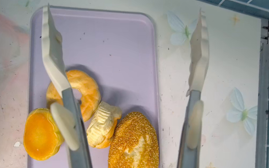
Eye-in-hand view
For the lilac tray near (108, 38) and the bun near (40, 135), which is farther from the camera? The lilac tray.
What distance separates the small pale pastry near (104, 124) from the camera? 30.1 cm.
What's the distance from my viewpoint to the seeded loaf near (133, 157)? 31.3 cm.
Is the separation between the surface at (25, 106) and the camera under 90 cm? Yes.
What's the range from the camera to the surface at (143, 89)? 41.6 cm.
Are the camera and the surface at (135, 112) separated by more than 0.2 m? Yes.
